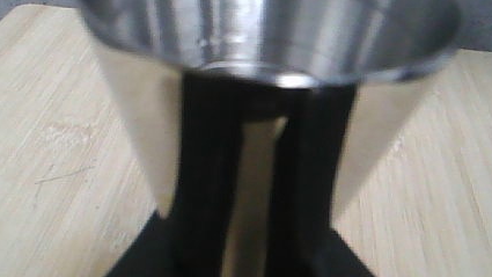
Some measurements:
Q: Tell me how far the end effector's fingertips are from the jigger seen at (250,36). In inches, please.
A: It measures 1.7in.
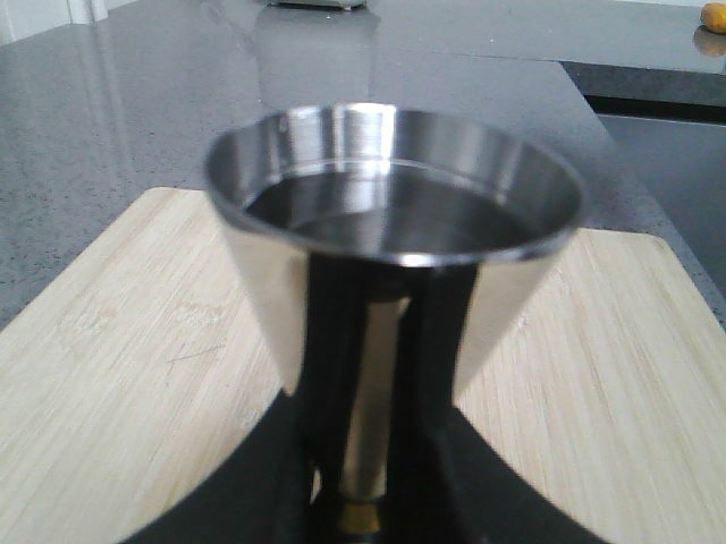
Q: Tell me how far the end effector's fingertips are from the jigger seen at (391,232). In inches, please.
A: It measures 1.7in.
